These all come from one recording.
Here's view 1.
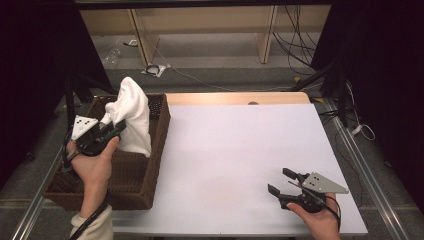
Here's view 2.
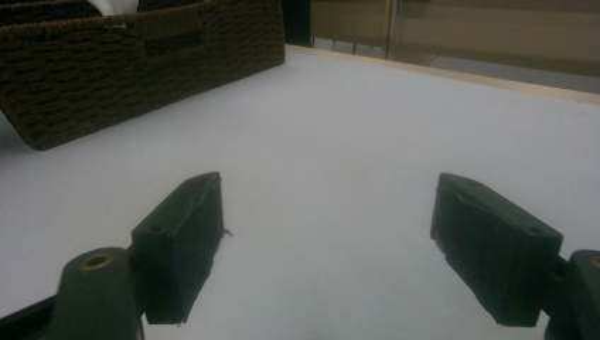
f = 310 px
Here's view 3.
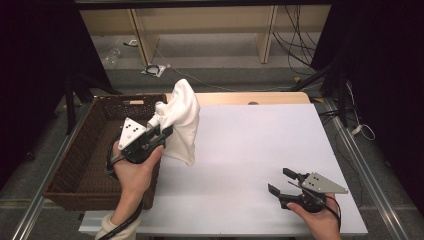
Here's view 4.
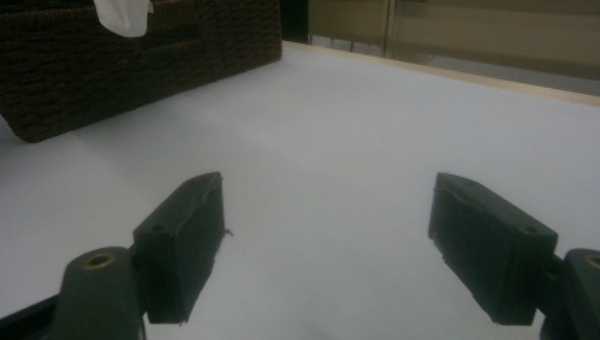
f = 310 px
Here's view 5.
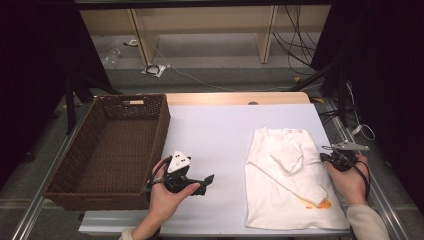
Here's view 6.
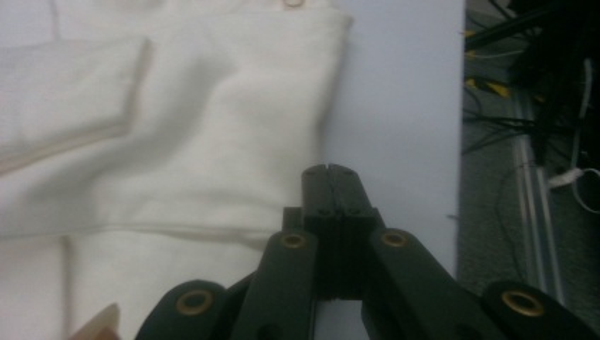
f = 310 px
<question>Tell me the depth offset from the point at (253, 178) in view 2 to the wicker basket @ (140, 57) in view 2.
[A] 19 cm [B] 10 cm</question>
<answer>[B] 10 cm</answer>
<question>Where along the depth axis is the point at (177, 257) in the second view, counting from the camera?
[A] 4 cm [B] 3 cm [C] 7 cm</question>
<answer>[C] 7 cm</answer>
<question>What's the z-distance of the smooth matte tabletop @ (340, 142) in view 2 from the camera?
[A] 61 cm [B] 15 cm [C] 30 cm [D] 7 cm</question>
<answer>[C] 30 cm</answer>
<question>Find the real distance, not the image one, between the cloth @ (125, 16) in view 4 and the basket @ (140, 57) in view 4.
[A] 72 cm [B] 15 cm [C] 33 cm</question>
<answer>[B] 15 cm</answer>
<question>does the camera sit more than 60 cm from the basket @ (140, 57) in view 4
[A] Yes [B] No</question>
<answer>[B] No</answer>
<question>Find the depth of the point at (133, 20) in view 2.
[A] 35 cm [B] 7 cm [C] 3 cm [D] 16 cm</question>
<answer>[A] 35 cm</answer>
